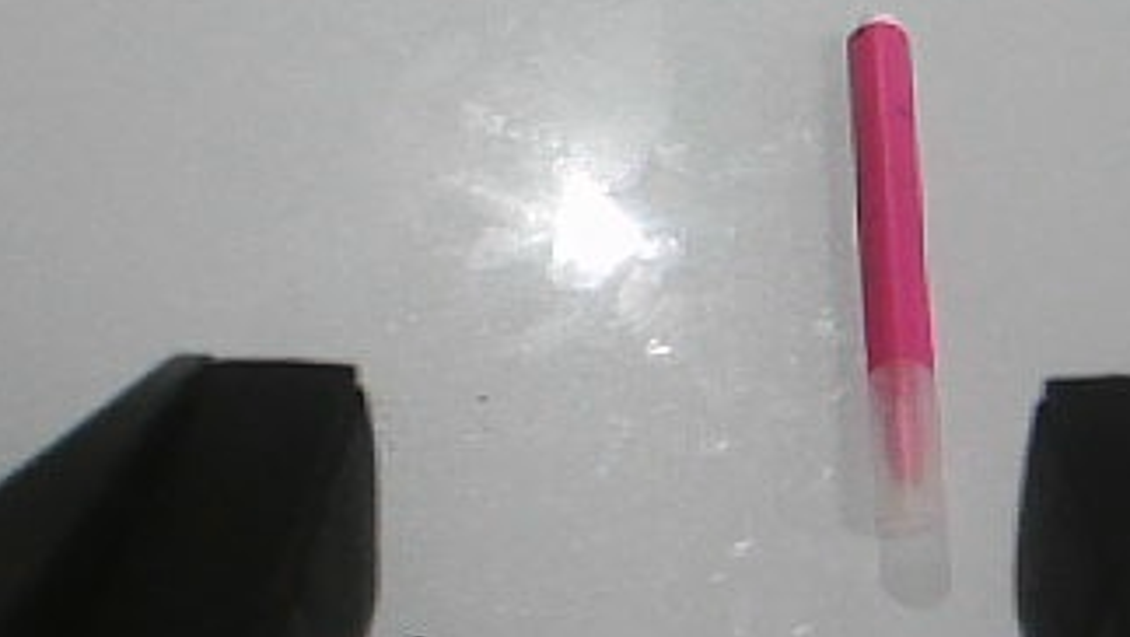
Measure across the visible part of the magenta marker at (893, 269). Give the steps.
True size: about 12.4 cm
Endpoints: (876, 18), (912, 528)
Size in the image = sqrt((912 - 876)^2 + (528 - 18)^2) = 511 px
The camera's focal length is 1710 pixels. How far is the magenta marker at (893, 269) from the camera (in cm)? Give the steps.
Depth = focal length * true size / size in the image = 1710 * 12.4 / 511 = 41.5 cm
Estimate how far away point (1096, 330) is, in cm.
39.7
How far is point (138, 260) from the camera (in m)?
0.412
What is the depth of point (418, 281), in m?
0.407
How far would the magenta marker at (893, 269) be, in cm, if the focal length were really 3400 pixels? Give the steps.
Depth = focal length * true size / size in the image = 3400 * 12.4 / 511 = 82.5 cm
